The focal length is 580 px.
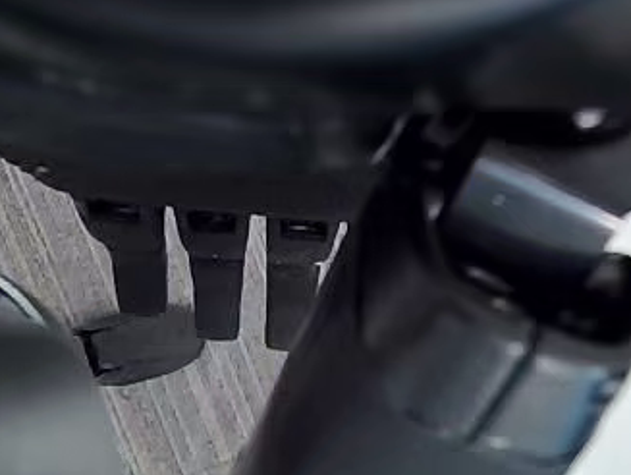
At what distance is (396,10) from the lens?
0.049 metres

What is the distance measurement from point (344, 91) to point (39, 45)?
0.025 meters

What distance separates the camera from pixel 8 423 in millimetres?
98

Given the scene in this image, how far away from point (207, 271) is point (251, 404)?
527mm

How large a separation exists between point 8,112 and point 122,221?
5.7cm

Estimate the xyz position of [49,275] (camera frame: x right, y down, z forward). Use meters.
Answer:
(-0.275, 0.040, 0.608)

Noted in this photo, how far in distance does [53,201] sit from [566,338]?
63.6cm

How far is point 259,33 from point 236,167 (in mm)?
17

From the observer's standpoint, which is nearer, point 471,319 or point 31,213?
point 471,319

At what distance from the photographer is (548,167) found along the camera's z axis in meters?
0.054

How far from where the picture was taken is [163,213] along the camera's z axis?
12.3 cm

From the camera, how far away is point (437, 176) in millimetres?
57

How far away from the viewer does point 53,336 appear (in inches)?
4.84

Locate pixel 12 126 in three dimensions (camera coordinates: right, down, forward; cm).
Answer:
(-3.0, -1.1, 6.1)

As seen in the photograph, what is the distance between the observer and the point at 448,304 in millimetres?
50

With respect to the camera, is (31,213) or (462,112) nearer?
(462,112)

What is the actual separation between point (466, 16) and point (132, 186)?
0.054 metres

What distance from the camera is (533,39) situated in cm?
5.1

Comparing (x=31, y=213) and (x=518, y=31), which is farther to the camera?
(x=31, y=213)

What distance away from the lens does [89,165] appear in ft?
0.220

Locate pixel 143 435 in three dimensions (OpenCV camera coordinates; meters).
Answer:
(-0.190, 0.216, 0.615)
